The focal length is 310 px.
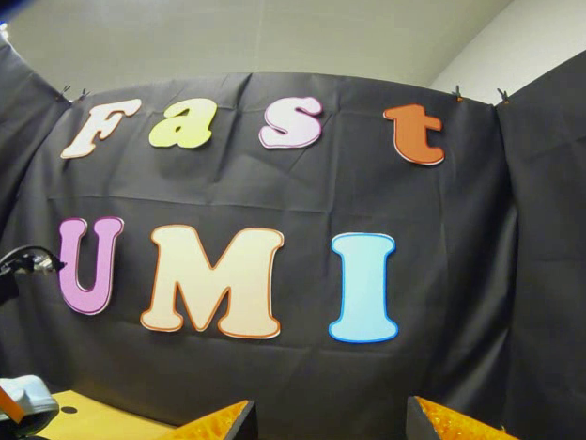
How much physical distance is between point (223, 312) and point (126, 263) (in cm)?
15.6

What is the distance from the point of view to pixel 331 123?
17.80 inches

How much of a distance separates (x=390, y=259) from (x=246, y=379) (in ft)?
0.808

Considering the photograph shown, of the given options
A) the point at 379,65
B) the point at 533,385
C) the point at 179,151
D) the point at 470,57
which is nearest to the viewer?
the point at 533,385

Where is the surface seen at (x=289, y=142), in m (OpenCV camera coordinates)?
(-0.007, -0.131, 0.435)

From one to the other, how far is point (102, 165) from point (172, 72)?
1.090m

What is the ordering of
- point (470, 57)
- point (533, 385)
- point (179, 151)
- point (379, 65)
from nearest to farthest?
point (533, 385) < point (179, 151) < point (470, 57) < point (379, 65)

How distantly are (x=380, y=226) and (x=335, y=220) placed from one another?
0.196ft

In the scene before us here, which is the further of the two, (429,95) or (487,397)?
(429,95)

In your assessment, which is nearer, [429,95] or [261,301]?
[261,301]

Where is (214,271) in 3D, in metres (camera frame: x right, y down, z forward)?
(-0.096, 0.067, 0.352)

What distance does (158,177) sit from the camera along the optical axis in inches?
16.16

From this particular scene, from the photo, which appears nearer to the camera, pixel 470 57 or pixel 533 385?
pixel 533 385

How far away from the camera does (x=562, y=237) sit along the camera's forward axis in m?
0.289

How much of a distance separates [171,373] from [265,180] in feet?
1.019

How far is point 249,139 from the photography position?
440mm

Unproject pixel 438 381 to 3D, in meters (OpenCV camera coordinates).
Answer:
(0.190, 0.238, 0.309)

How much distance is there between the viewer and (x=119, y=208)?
1.277ft

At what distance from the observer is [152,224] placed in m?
0.378

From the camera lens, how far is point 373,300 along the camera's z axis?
0.339 m

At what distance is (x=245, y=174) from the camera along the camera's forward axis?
412mm

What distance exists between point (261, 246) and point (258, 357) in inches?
5.97

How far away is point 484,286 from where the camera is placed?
1.150ft
